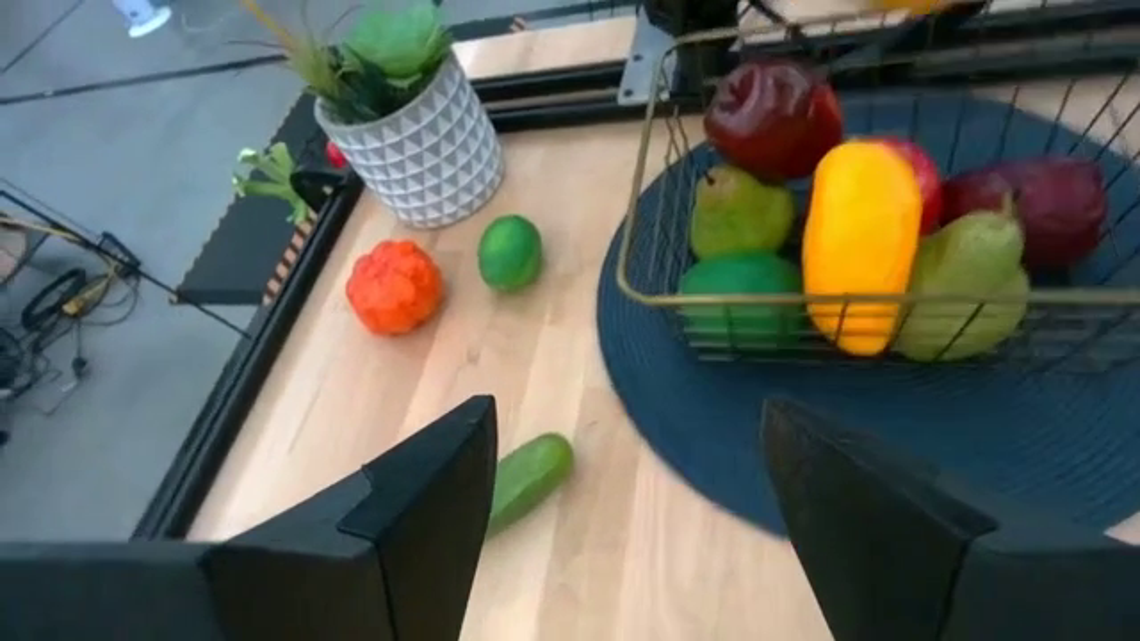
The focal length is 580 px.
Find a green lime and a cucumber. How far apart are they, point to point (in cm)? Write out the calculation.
Green lime: at (512, 241), depth ≈ 45.4 cm
Cucumber: at (537, 465), depth ≈ 35.9 cm
Offset in the image plane ≈ 15.6 cm
Depth offset = 45.4 - 35.9 = 9.5 cm
Total distance = √(offset in the image plane² + depth offset²) = √(15.6² + 9.5²) = 18.3 cm
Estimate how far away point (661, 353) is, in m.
0.411
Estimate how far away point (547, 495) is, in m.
0.381
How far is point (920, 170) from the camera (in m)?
0.344
